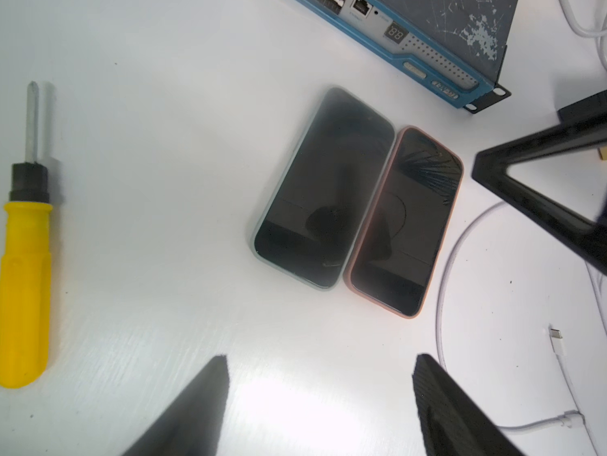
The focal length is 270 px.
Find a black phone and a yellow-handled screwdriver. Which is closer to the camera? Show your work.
Black phone: pixel (305, 234), depth ≈ 20.6 cm
Yellow-handled screwdriver: pixel (24, 280), depth ≈ 14.8 cm
Comparison: 14.8 < 20.6
Closer to the camera: yellow-handled screwdriver
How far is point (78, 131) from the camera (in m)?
0.177
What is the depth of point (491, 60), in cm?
24.3
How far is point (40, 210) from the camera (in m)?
0.156
